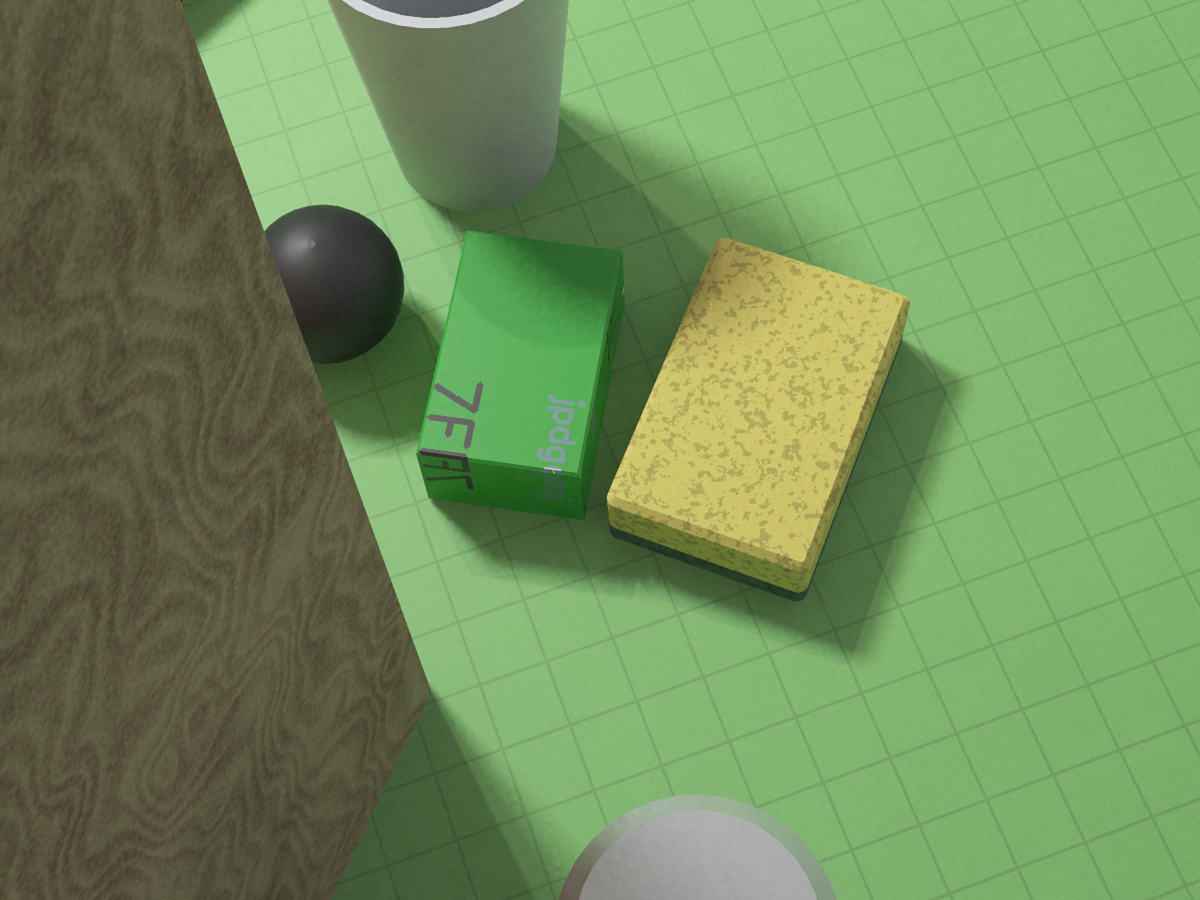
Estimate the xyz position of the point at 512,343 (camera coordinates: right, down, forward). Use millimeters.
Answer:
(-23, -28, 526)

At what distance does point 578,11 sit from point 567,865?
26.3 centimetres

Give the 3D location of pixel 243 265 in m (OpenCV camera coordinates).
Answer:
(-0.055, -0.028, 0.304)

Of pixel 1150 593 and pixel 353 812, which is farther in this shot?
pixel 1150 593

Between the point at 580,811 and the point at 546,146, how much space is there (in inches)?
7.49

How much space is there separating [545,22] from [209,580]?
8.58 inches

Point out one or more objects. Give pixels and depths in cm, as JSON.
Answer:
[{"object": "box", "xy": [523, 375], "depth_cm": 52.2}, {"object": "ball", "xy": [337, 279], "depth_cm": 52.5}]

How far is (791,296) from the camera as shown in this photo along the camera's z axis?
21.10 inches

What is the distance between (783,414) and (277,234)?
0.470 ft

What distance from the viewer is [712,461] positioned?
0.516 metres

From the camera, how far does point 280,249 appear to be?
52.7 cm

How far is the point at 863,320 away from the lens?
0.532 metres

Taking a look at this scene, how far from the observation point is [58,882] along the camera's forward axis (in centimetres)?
32.3

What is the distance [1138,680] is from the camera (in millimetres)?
514

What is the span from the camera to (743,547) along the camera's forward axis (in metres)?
0.507

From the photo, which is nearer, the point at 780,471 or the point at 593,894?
the point at 593,894

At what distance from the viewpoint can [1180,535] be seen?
530 millimetres

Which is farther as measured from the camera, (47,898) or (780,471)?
(780,471)
